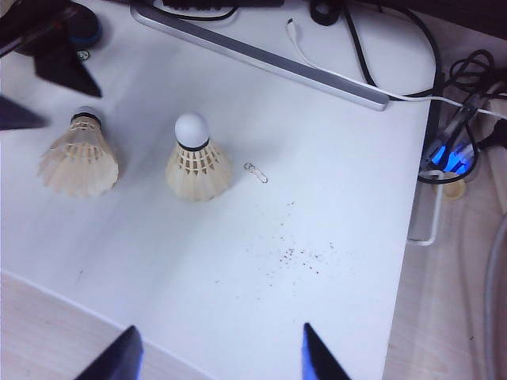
For the fingers to line up with the shuttlecock located at <198, 170>, the hand should shift 46mm to the left.
The camera depth at the shuttlecock located at <198, 170> is 306mm.
